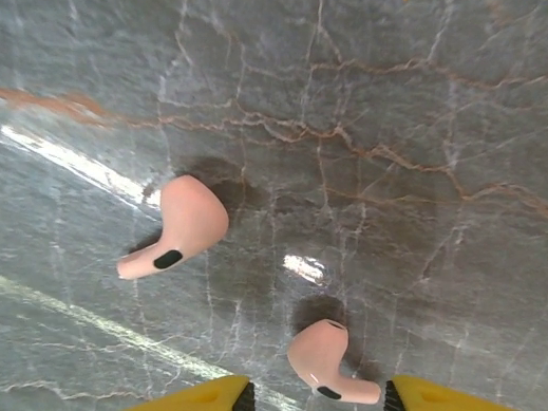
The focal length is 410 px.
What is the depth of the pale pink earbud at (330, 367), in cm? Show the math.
Physical span ≈ 2.3 cm
Edge pixels: (308, 328), (349, 401)
Apparent span = √((349 - 308)² + (401 - 328)²) = 84 px
Distance = focal length · physical span / apparent span = 410 · 2.3 / 84 = 11.2 cm
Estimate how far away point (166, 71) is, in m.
0.083
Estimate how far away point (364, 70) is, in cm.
8.3
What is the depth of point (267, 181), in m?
0.093
